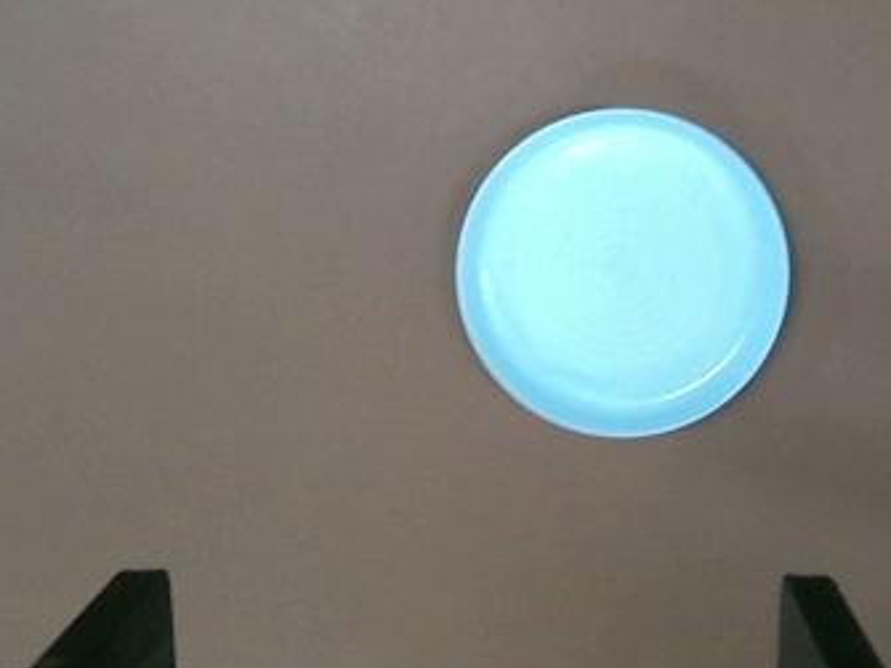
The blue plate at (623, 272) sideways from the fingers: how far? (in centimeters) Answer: Right 5.7 centimeters
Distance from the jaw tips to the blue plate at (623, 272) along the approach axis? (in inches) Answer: 17.0 inches
